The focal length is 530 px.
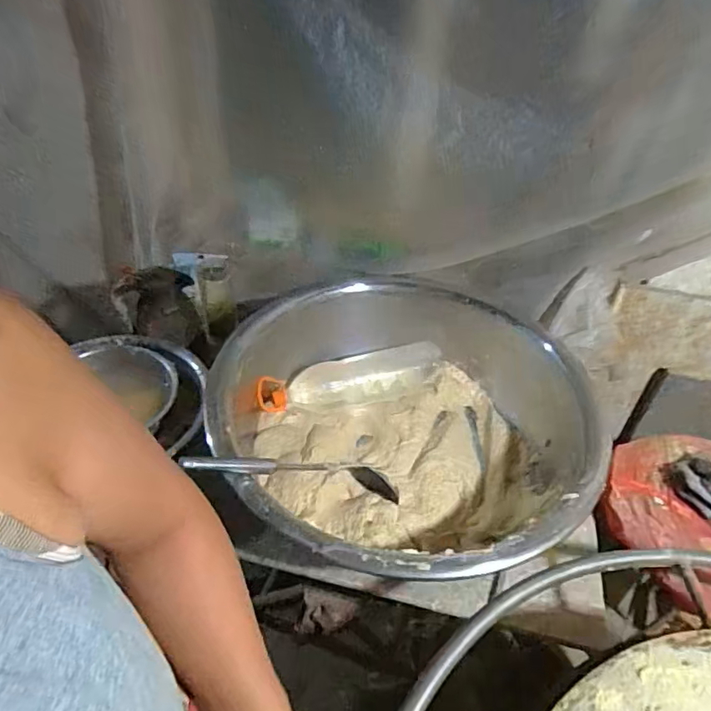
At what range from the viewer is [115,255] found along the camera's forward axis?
120.4cm

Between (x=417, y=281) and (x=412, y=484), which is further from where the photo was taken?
(x=417, y=281)

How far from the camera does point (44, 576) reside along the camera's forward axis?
0.720 feet

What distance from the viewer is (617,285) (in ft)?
3.161

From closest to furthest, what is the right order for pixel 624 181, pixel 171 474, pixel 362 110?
pixel 171 474, pixel 624 181, pixel 362 110

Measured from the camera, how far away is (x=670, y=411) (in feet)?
3.526

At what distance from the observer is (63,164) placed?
3.613 ft

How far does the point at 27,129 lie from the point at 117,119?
20.8cm

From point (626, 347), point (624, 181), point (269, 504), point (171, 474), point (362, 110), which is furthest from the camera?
point (626, 347)

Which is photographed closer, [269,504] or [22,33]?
[269,504]

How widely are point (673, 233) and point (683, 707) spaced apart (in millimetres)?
673

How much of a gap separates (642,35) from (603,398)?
663 millimetres

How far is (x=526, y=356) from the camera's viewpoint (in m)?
1.010

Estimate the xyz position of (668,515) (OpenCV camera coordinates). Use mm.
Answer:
(480, 245, 808)

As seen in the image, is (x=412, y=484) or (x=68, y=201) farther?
(x=68, y=201)

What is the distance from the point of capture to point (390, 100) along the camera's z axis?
2.892ft

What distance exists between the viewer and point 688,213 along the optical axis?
2.696 feet

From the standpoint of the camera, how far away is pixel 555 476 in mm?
850

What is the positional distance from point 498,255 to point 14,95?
0.981 meters

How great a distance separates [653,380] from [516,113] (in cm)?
60.3

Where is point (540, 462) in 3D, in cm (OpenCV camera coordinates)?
(31.7, 18.4, 90.5)

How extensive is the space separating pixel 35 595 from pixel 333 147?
38.14 inches

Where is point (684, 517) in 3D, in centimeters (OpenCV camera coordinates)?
(50.0, 24.7, 80.1)
